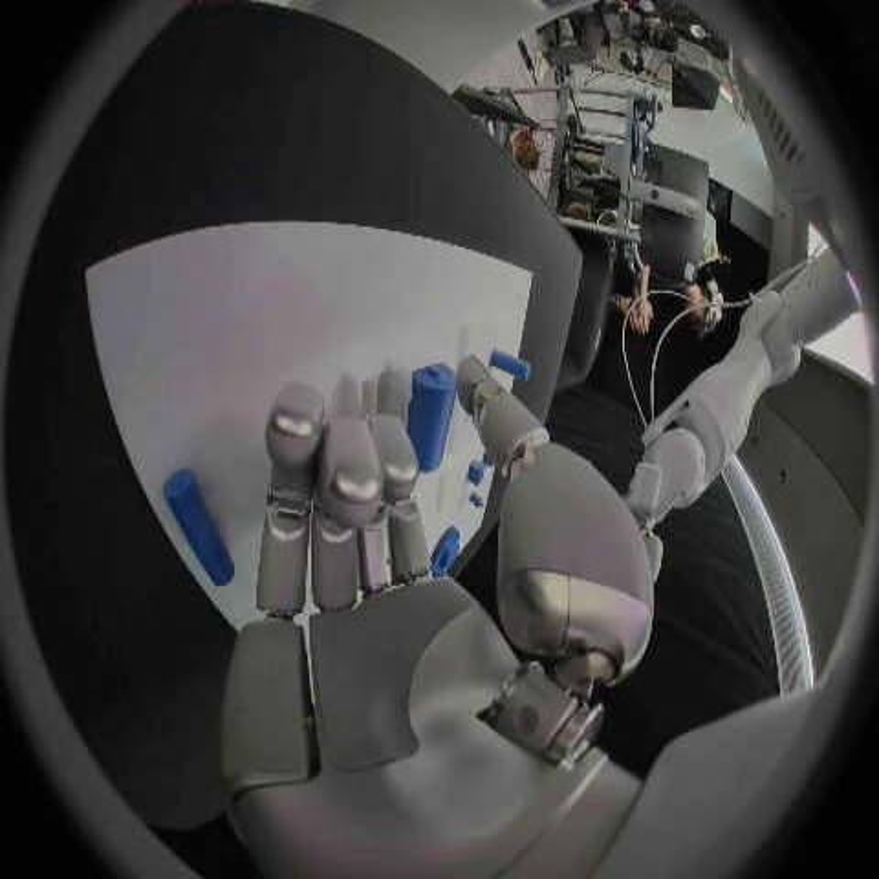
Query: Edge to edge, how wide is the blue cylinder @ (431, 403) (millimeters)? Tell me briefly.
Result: In reality, the blue cylinder @ (431, 403) is 26 mm wide.
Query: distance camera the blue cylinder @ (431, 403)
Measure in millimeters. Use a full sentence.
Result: The camera's distance to the blue cylinder @ (431, 403) comes out to 151 mm.
